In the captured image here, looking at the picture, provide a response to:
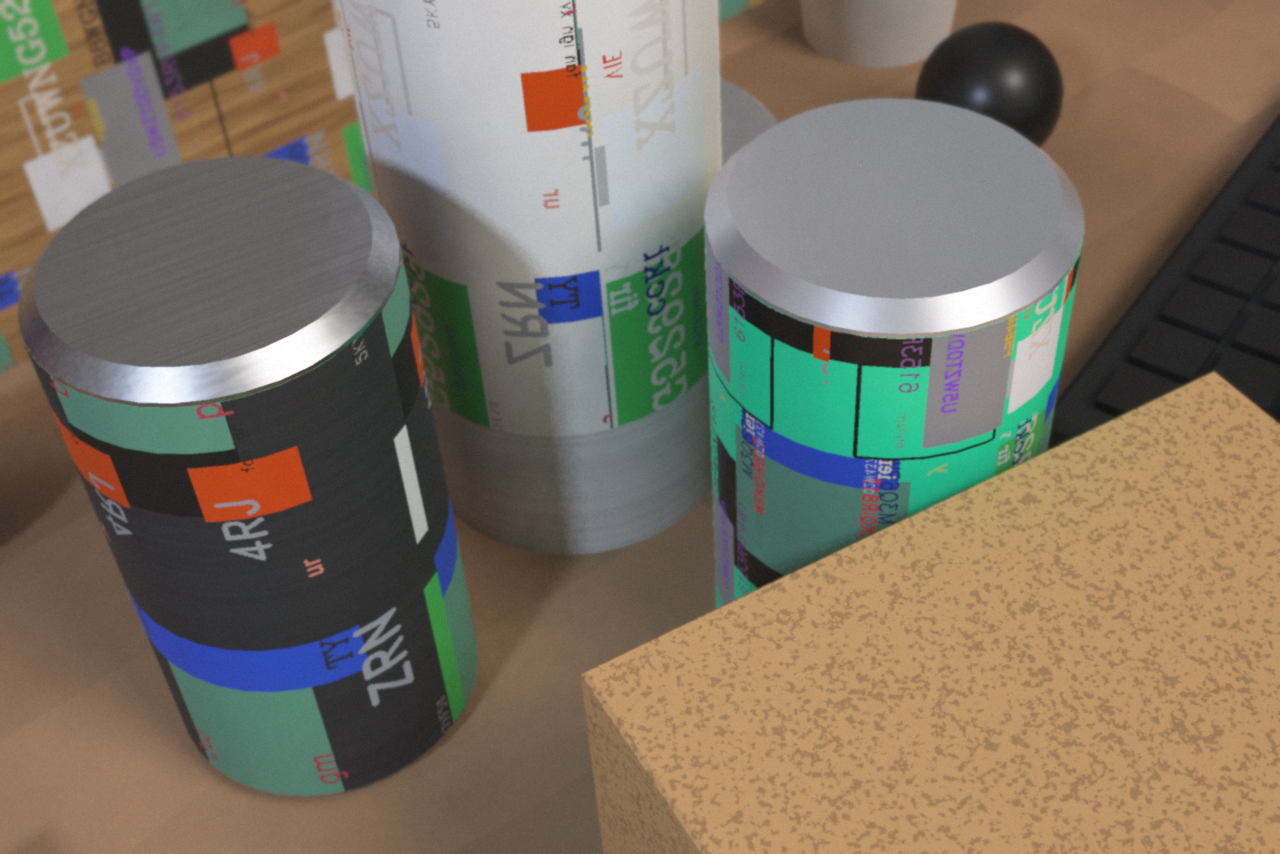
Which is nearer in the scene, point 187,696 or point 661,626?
point 187,696

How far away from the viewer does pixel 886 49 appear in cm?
52.9

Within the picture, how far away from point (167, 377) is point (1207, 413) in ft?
0.59

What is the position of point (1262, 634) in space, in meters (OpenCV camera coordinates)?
(0.097, 0.032, 0.256)

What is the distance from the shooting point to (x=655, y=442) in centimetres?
37.4

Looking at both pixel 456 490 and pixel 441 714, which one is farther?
pixel 456 490

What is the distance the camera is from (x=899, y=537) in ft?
0.90

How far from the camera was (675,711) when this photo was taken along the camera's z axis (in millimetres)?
251

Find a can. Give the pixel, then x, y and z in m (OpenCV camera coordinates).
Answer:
[263,463], at (-0.063, 0.006, 0.274)

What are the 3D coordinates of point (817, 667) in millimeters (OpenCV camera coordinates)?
(28, 38, 256)

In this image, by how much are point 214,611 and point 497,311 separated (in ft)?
0.28

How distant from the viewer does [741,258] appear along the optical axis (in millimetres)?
277

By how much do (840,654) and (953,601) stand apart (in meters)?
0.02

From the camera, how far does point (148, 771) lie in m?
0.35

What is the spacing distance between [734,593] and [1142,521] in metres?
0.09

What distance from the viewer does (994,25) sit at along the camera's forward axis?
47.0 cm

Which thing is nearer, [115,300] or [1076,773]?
[1076,773]

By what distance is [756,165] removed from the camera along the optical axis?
11.53 inches
